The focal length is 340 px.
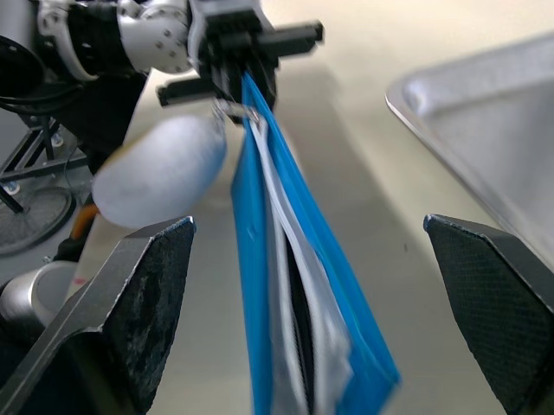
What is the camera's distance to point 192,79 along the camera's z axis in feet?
0.76

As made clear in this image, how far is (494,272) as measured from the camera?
6.9 centimetres

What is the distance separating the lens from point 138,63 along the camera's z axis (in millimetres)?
287

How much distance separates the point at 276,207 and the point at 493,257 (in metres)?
0.06

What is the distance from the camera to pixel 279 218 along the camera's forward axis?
0.11 m

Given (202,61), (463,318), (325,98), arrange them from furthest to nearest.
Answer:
(325,98) > (202,61) > (463,318)

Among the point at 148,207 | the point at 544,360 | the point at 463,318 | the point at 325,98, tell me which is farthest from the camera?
the point at 325,98

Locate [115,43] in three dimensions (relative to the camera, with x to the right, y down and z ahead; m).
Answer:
(-0.130, -0.129, 0.271)

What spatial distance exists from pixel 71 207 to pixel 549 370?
1625mm

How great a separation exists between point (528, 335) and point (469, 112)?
23.0cm

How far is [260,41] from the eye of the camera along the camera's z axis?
21.4 centimetres

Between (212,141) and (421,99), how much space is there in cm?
17.3

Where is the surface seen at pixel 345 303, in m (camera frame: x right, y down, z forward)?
(0.018, 0.026, 0.087)

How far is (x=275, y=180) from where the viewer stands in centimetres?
12.2

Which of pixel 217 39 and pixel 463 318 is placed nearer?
pixel 463 318

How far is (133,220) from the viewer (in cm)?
18.0

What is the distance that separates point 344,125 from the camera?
26.6cm

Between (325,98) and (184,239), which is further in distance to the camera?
(325,98)

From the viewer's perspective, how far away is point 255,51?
21.2 cm

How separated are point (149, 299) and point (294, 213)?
5.6 centimetres

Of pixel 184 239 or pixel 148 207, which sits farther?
pixel 148 207

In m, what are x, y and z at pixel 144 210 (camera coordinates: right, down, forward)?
(-0.069, 0.004, 0.178)
